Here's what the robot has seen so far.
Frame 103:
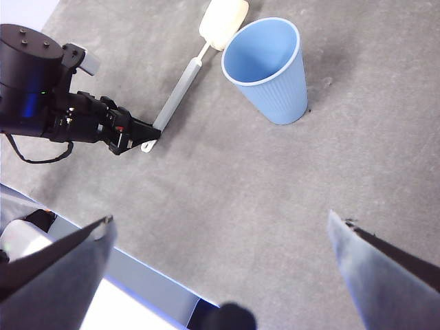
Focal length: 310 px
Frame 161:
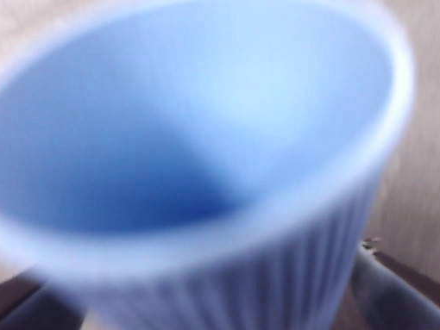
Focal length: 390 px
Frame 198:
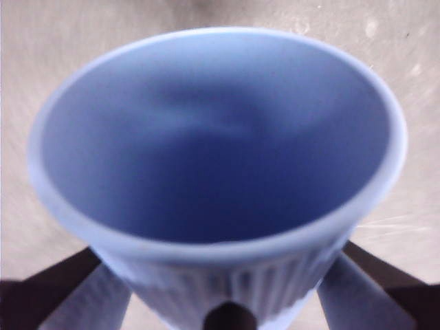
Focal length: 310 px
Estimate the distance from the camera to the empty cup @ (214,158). 5 in.
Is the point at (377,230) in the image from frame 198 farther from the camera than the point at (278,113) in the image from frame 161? Yes.
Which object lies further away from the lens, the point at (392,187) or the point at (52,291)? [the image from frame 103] The point at (392,187).
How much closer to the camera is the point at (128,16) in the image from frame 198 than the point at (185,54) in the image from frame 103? 14 in.
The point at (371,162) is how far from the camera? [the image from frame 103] 13 in.
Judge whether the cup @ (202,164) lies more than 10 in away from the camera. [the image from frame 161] No.
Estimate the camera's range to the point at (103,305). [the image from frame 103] 16 in.
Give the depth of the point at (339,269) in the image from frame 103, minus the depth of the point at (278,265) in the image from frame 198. 10 in.
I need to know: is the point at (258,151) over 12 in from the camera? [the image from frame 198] No.
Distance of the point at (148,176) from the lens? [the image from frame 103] 18 in.
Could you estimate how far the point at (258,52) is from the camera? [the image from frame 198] 4 in.
